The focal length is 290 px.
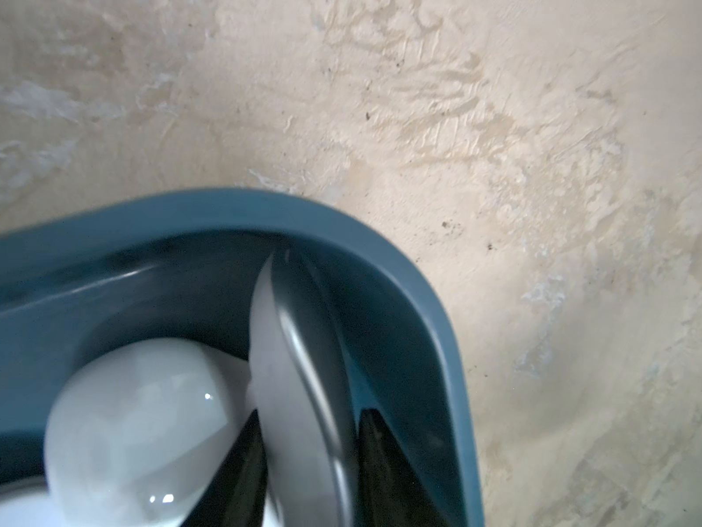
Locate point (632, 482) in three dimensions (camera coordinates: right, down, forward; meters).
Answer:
(0.212, 0.156, 0.256)

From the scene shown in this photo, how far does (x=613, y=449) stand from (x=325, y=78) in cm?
29.5

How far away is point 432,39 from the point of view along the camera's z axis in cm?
11.1

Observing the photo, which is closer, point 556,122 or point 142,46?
point 142,46

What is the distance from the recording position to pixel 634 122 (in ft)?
0.536

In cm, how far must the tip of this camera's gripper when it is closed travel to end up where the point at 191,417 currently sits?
3.8

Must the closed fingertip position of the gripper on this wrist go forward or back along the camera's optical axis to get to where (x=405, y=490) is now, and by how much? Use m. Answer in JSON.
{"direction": "back", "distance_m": 0.031}

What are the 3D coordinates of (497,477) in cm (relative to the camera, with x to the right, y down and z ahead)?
(8.5, 11.8, 18.8)

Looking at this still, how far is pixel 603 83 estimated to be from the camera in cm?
14.9

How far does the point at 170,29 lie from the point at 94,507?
12.8 cm

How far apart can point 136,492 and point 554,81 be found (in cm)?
20.8

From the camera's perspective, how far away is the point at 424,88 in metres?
0.114

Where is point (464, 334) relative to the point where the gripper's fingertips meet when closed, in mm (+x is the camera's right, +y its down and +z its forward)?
(65, -16, 55)

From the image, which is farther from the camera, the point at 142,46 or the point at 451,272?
the point at 451,272

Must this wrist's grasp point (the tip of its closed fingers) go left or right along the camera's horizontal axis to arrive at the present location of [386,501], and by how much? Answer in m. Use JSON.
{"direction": "right", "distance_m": 0.018}

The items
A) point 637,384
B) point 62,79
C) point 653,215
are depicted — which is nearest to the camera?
point 62,79

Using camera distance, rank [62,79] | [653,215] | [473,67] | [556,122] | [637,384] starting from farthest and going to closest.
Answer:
[637,384], [653,215], [556,122], [473,67], [62,79]

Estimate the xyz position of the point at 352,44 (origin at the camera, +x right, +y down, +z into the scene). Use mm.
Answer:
(0, -70, 100)

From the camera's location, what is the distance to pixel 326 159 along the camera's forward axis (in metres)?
0.105

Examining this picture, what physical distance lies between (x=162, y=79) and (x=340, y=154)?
5.9 centimetres

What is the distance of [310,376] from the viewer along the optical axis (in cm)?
6.7

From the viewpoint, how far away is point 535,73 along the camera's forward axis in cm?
13.3

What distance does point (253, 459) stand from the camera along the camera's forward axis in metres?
0.071

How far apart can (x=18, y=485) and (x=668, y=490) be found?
0.430m

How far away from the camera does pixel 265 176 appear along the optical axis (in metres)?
0.097

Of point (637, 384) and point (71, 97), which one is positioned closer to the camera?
point (71, 97)

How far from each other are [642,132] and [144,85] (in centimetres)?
22.6
